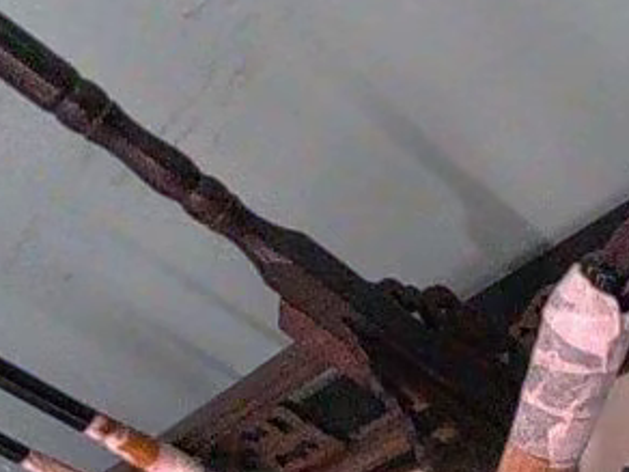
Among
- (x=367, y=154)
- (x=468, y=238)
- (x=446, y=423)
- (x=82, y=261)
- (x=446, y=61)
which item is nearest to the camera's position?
(x=446, y=423)

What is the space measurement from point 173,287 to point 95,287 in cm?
4.2

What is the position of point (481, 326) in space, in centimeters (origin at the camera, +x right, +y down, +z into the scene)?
(6.1, 3.3, 30.6)

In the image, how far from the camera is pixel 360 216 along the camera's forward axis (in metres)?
0.40

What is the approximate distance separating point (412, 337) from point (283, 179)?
0.15 m

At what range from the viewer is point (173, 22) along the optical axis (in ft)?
1.13

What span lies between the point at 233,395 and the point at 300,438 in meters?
0.03

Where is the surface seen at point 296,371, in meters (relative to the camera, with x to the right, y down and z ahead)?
(-0.005, 0.044, 0.277)

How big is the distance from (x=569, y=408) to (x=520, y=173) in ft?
0.80

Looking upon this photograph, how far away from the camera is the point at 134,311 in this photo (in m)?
0.47

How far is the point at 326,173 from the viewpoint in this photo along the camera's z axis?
386 millimetres

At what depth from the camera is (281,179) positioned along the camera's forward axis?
1.291ft

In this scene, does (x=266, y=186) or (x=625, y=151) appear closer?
(x=625, y=151)

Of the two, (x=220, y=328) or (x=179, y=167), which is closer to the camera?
(x=179, y=167)

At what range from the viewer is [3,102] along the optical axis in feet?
1.27

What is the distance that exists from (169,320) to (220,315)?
30 mm

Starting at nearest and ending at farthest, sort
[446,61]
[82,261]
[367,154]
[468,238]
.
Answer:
[446,61] → [367,154] → [468,238] → [82,261]

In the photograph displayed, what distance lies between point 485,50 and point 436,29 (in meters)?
0.02

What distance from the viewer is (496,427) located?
27.4cm

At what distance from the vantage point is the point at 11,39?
216 mm

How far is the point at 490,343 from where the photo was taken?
301mm

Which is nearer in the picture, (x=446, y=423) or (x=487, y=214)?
(x=446, y=423)

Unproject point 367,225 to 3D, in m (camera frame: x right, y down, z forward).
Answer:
(0.026, -0.005, 0.404)
